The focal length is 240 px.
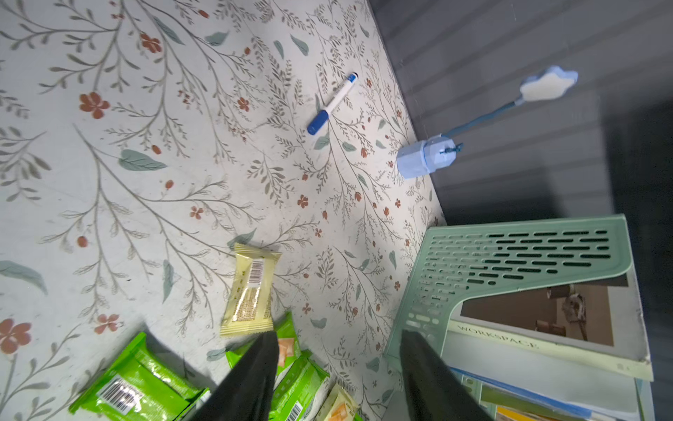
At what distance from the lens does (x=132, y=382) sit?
0.598 ft

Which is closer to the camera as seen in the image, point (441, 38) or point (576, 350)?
point (576, 350)

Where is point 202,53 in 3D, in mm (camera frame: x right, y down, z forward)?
(-141, -155, 249)

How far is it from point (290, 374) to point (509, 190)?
51.5cm

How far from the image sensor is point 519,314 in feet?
1.00

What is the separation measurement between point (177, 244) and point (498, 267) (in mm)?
426

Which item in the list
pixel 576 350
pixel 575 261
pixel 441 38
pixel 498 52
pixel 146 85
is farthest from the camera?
pixel 441 38

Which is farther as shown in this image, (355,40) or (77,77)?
(355,40)

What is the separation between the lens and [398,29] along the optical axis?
48.0cm

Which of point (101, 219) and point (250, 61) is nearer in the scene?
point (101, 219)

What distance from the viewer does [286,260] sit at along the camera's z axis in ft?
0.95

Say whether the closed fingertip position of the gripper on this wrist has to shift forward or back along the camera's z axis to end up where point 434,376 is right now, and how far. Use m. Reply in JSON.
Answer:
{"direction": "back", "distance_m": 0.026}

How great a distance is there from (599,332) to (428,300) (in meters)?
0.20

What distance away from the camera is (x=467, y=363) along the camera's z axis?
341mm

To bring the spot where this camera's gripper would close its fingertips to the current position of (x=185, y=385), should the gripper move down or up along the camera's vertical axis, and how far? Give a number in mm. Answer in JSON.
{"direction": "down", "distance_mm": 91}

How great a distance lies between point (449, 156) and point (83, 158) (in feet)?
1.48

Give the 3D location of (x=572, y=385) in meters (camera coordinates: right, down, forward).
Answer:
(0.264, 0.182, 0.262)

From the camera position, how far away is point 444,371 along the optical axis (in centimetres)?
7.1

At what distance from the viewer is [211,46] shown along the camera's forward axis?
0.26m

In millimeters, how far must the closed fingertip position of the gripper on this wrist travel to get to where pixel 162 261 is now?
193

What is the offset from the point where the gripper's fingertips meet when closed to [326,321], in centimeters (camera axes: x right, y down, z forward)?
(-1.3, 9.0, 22.3)

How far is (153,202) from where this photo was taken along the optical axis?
21.0cm

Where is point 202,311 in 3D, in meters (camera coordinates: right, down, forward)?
(-0.129, 0.091, 0.227)

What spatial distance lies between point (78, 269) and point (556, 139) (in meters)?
0.64

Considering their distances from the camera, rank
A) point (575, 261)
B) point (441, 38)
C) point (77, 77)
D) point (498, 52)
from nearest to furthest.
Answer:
point (77, 77) → point (575, 261) → point (498, 52) → point (441, 38)

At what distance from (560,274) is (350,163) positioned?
1.029ft

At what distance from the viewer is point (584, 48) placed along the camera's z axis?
34.1 centimetres
